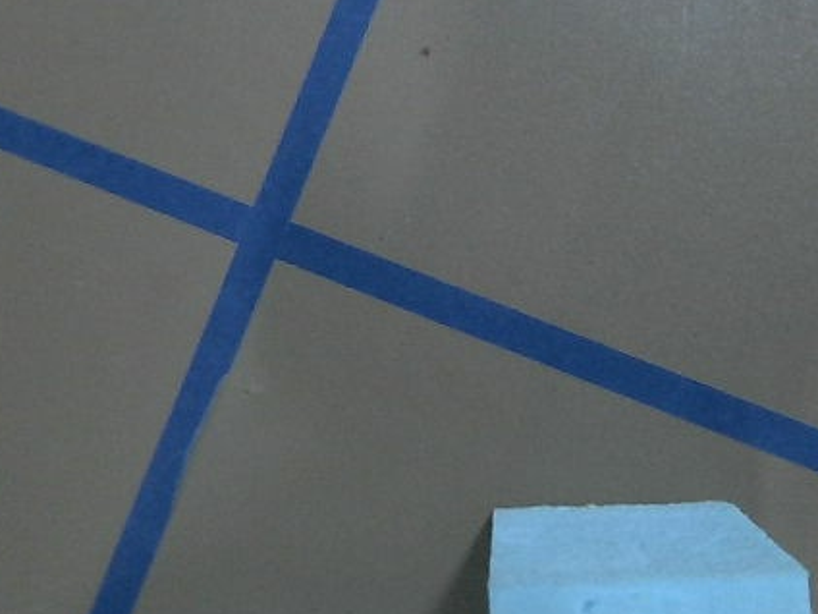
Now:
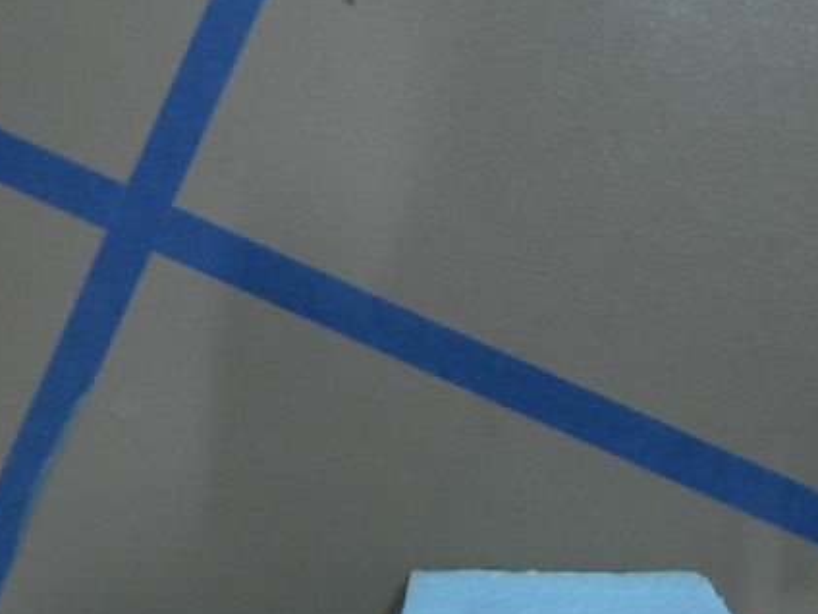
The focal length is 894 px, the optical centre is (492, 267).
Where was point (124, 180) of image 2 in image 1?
[251, 203]
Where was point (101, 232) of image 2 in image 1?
[234, 245]
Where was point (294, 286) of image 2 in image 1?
[389, 282]
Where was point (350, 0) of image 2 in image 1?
[425, 52]
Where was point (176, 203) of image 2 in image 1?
[293, 219]
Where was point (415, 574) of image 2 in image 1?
[497, 510]
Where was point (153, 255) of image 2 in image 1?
[276, 262]
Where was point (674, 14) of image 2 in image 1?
[685, 50]
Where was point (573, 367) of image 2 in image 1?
[617, 338]
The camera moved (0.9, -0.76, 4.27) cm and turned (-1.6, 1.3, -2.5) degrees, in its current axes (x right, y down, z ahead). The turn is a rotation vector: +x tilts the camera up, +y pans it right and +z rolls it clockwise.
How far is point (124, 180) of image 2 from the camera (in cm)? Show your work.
In image 1: (251, 203)
Lens distortion: small
With the camera's turn undone = (251, 203) rotated by (1.6, -1.3, 2.5) degrees = (232, 166)
Disparity in x = 232 - 124 = 108 px
Pixels from centre = 232 - 492 = -260 px
Depth = (focal length · move right - pixels from centre · move ahead) / disparity = (894 · 0.9 - (-260) · 4.27) / 108 = (804.6 - (-1110.2)) / 108 = 1914.8 / 108 = 17.7 cm
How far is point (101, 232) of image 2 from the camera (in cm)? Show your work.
In image 1: (234, 245)
Lens distortion: small
With the camera's turn undone = (234, 245) rotated by (1.6, -1.3, 2.5) degrees = (213, 208)
Disparity in x = 213 - 101 = 112 px
Pixels from centre = 213 - 492 = -279 px
Depth = (focal length · move right - pixels from centre · move ahead) / disparity = (894 · 0.9 - (-279) · 4.27) / 112 = (804.6 - (-1191.33)) / 112 = 1995.93 / 112 = 17.8 cm
